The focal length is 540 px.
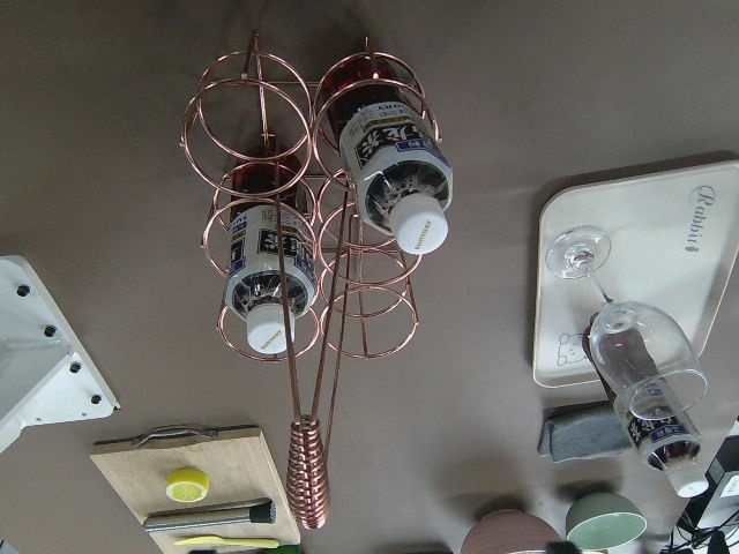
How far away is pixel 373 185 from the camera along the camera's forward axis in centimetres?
33.6

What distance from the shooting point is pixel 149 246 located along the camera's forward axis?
0.54m

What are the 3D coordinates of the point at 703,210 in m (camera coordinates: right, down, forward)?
(0.335, -0.070, 0.538)

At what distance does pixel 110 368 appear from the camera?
63.8 centimetres

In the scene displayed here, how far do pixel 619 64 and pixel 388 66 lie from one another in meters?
0.19

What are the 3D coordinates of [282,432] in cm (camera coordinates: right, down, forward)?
(-11.8, 20.5, 72.6)

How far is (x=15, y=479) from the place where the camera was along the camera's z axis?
76.9 centimetres

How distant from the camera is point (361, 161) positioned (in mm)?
349

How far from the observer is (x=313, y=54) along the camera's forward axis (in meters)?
0.43

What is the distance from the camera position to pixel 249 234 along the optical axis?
38.7 centimetres

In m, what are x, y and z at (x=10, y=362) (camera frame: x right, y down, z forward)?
(-0.387, 0.089, 0.577)

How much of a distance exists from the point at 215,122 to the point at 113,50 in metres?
0.09

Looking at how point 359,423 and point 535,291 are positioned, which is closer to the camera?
point 535,291

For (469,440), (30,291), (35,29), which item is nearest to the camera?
(35,29)

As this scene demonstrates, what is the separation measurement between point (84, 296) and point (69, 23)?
0.910 feet

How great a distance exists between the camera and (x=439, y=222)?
0.32 metres

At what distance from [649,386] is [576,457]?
0.34m

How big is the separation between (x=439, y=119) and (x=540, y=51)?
97 mm

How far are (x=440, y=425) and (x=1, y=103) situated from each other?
605 millimetres

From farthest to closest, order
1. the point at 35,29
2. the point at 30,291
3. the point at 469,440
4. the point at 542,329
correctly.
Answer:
the point at 469,440 > the point at 542,329 > the point at 30,291 > the point at 35,29

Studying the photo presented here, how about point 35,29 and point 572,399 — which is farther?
point 572,399

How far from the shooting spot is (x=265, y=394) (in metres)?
0.68

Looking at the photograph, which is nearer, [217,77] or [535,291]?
[217,77]
